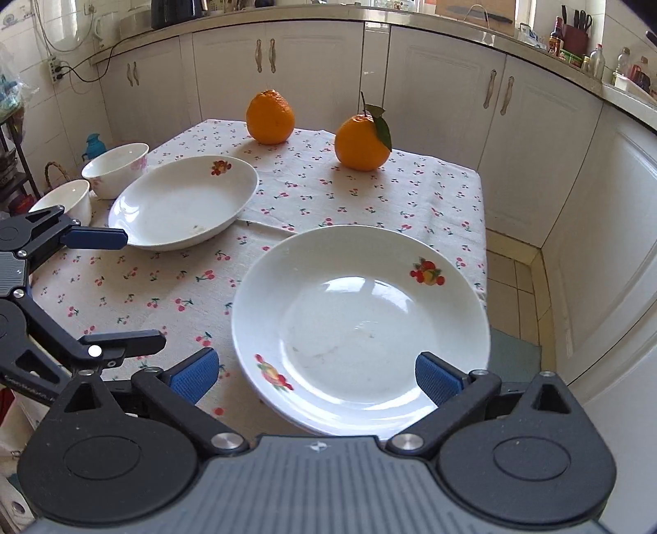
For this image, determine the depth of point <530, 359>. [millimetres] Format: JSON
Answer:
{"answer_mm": 792}
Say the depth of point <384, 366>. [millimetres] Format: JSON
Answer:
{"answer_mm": 207}
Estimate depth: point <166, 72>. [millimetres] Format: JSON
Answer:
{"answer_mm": 1077}
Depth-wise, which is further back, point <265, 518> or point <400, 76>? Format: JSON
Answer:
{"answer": "point <400, 76>"}
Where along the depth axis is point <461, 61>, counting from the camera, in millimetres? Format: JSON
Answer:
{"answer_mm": 696}
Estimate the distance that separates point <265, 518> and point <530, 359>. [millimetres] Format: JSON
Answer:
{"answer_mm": 1051}
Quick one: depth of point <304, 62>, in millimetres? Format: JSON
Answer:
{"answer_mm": 899}
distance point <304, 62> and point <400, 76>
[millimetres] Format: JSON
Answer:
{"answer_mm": 353}
